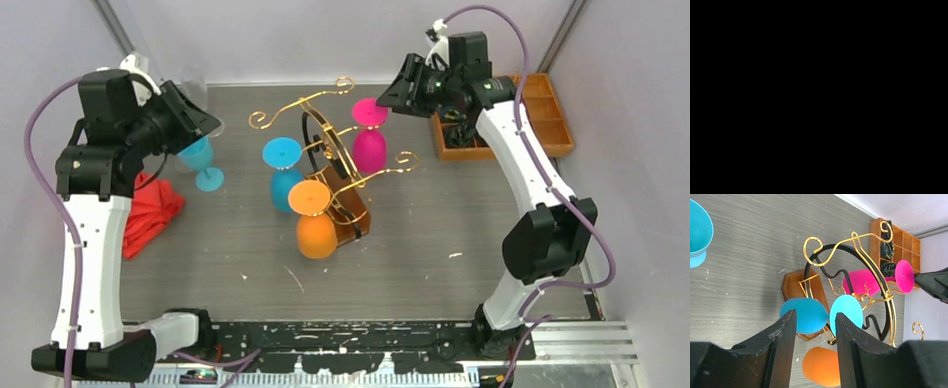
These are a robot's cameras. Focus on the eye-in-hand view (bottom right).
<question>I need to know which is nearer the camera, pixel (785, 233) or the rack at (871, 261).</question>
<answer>Looks like the rack at (871, 261).</answer>
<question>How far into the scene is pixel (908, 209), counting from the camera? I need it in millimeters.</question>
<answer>Pixel (908, 209) sits about 742 mm away.</answer>
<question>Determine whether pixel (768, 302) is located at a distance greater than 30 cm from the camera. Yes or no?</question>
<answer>yes</answer>
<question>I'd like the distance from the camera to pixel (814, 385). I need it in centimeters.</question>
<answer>Roughly 55.5 cm.</answer>
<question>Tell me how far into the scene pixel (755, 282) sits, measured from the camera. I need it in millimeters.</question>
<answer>It's 468 mm away.</answer>
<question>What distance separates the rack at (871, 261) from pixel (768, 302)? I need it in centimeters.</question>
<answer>Around 29.9 cm, point to point.</answer>
